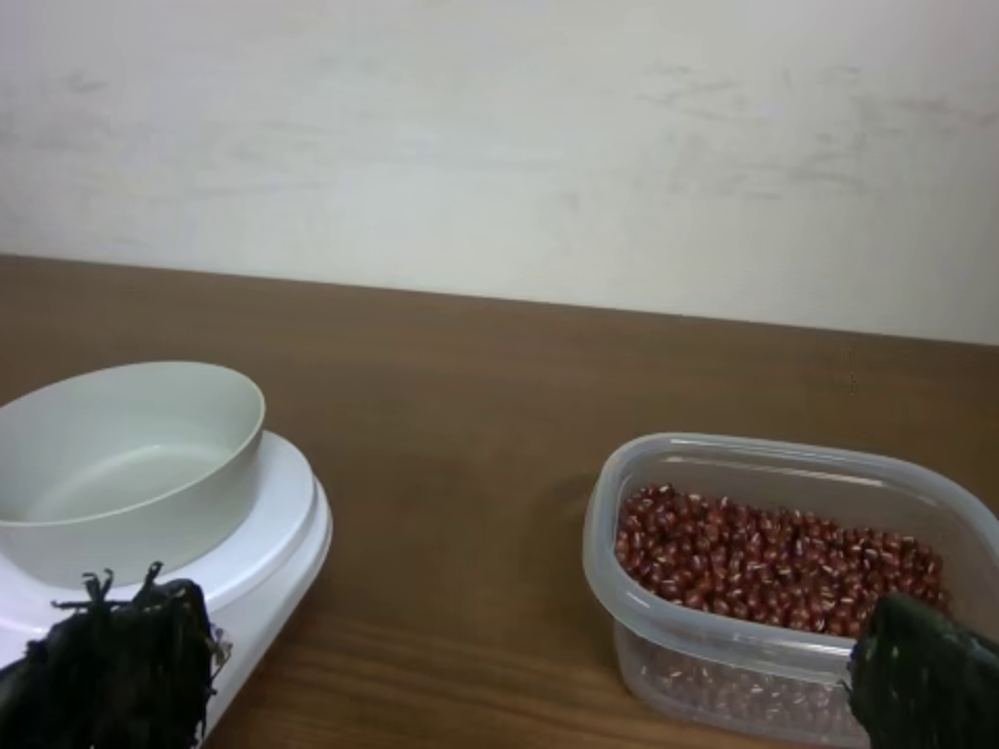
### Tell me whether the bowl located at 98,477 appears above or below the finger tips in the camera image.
above

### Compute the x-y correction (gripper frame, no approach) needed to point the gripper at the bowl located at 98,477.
left 21.7cm, down 11.0cm

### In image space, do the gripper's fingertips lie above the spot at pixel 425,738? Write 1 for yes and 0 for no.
1

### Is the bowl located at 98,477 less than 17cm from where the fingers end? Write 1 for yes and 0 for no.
0

